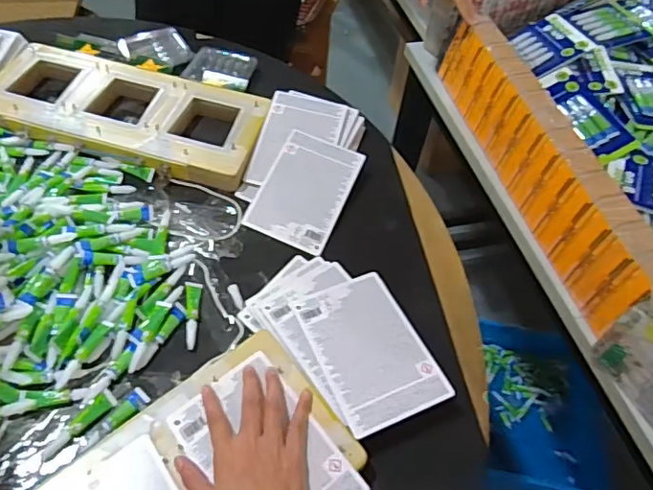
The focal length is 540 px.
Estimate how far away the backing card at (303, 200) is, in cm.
75.2
